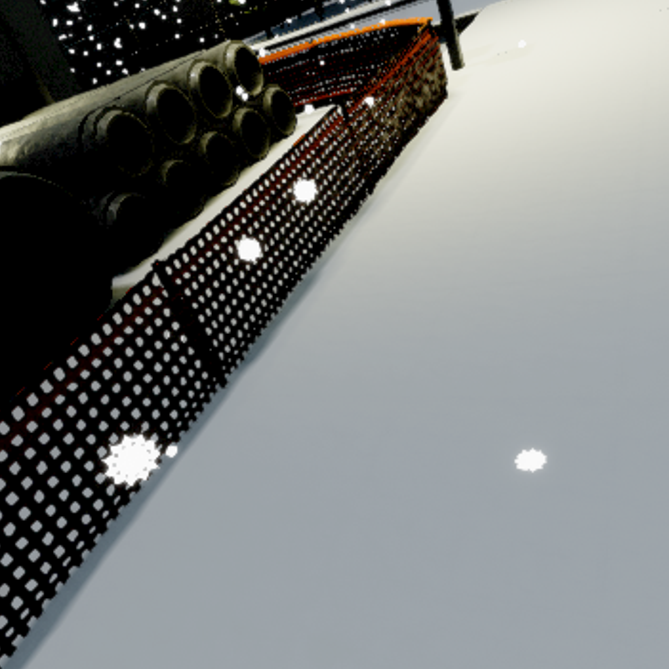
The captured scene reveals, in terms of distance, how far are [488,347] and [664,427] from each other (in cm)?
123

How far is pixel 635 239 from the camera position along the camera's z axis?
4401 millimetres

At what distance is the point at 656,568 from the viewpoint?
7.90ft

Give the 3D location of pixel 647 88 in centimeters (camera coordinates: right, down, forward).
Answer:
(349, -273, 682)

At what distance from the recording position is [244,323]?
490 cm

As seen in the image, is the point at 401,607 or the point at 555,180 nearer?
the point at 401,607

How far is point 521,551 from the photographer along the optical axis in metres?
2.68

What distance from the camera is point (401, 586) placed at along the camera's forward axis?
275 cm

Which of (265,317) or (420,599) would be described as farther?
(265,317)

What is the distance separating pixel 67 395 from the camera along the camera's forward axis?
351cm

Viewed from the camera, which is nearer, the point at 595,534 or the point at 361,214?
the point at 595,534

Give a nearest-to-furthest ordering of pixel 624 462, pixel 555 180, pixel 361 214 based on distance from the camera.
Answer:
1. pixel 624 462
2. pixel 555 180
3. pixel 361 214

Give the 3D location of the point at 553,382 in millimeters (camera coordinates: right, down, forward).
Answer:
(1263, 277, 3490)

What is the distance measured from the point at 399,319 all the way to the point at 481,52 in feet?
27.9

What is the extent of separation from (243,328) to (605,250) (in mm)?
2789

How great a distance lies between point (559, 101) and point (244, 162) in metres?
5.24

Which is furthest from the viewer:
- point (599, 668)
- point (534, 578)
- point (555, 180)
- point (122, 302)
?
point (555, 180)

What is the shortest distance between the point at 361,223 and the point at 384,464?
3.56 meters

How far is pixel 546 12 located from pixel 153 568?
1264 centimetres

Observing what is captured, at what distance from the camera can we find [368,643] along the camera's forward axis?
2571mm

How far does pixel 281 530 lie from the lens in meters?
3.28

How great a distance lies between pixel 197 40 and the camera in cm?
3400

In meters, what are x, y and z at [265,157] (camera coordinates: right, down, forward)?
(-1.20, -3.11, 10.82)
